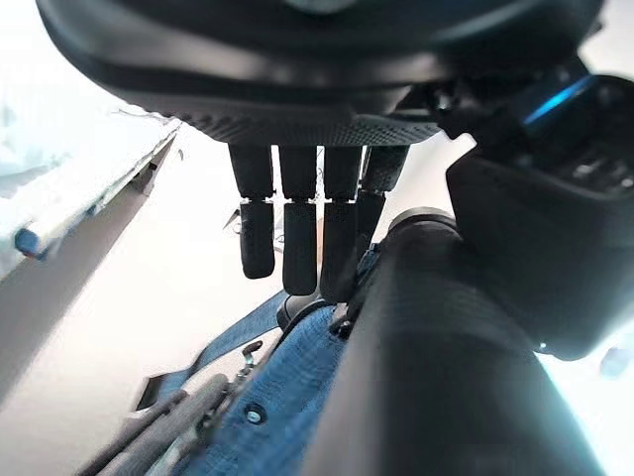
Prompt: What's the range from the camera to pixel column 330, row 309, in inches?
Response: 5.7

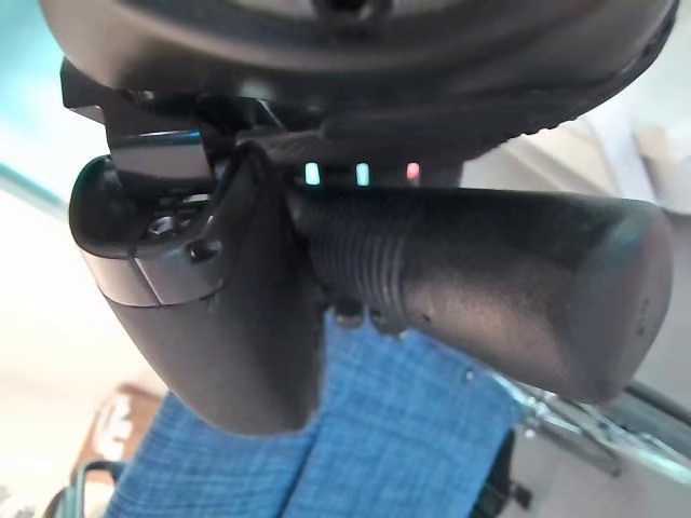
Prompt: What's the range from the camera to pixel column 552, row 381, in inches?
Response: 2.2

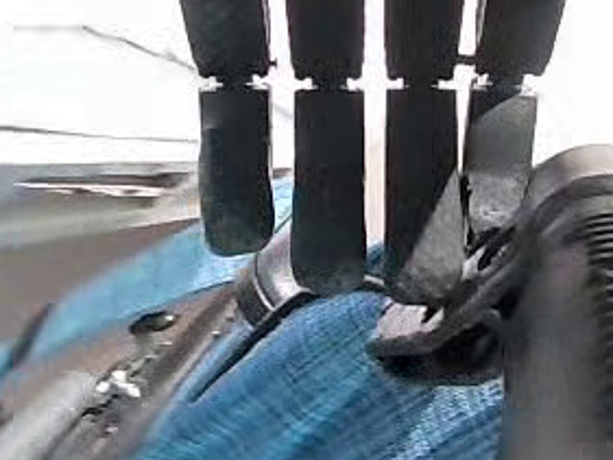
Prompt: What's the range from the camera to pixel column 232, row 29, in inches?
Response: 4.5

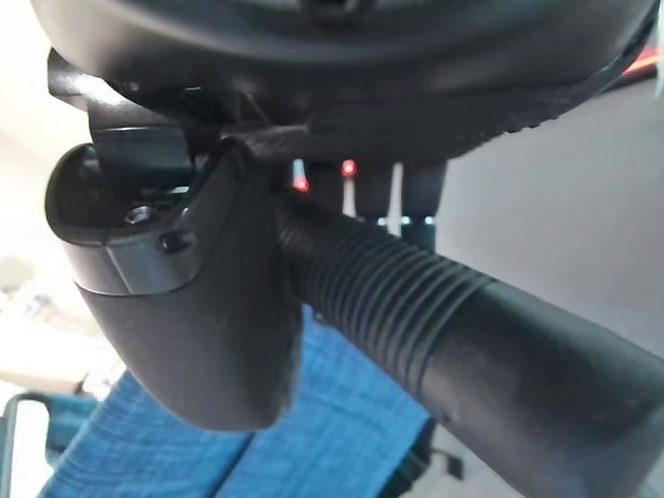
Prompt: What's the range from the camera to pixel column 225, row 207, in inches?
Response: 2.5

